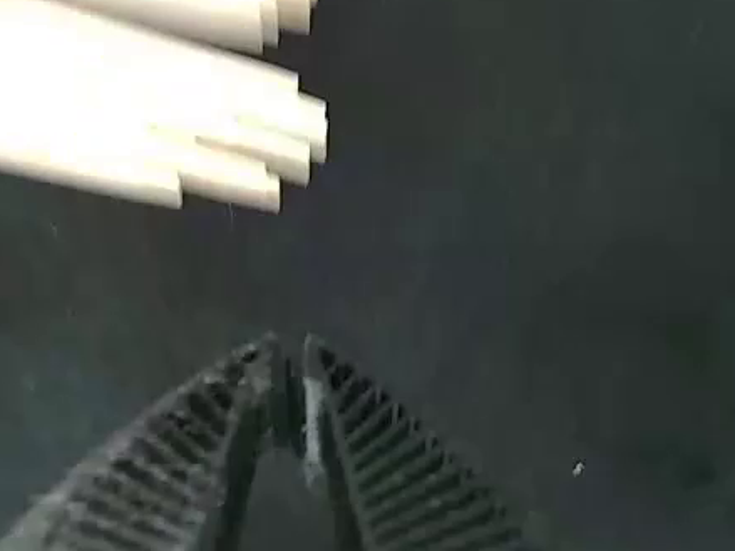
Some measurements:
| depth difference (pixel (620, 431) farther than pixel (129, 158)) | 3.9 cm |
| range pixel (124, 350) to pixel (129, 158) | 6.3 cm |
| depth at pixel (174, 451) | 10.2 cm |
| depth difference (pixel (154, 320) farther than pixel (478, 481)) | 15.2 cm |
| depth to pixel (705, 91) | 28.7 cm |
